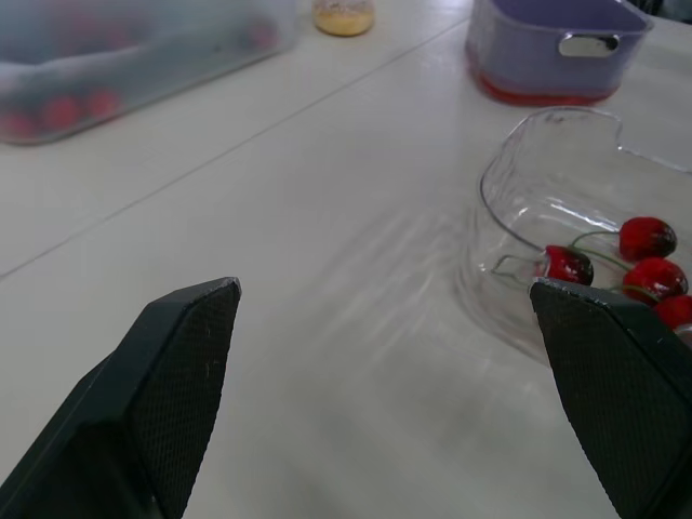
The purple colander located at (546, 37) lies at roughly 37.0 cm from the camera.
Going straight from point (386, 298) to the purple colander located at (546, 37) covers 29.3 cm.
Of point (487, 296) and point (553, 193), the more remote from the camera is point (553, 193).
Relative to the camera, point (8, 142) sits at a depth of 33.7 cm.
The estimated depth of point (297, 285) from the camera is 25.0 cm.
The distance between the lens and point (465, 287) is 25.4 cm.
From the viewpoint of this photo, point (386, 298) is 24.7 cm away.
